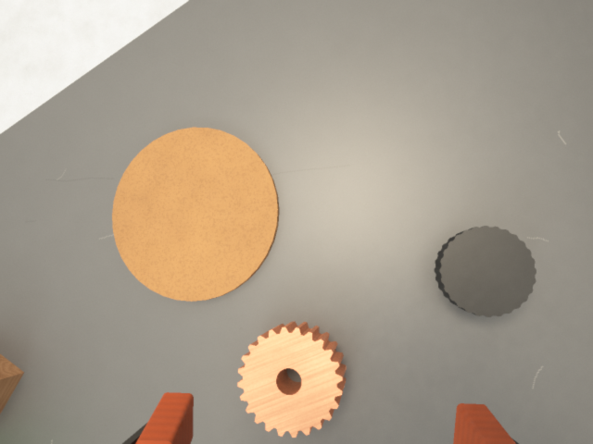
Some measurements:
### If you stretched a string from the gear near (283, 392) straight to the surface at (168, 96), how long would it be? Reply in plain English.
The distance is about 16.8 centimeters.

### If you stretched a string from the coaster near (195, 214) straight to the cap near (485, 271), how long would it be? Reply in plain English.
The distance is about 14.3 centimeters.

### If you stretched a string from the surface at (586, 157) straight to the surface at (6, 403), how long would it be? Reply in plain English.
The distance is about 32.6 centimeters.

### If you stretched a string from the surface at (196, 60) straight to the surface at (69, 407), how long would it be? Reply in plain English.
The distance is about 20.2 centimeters.

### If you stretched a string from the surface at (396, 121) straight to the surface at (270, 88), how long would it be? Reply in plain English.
The distance is about 6.9 centimeters.

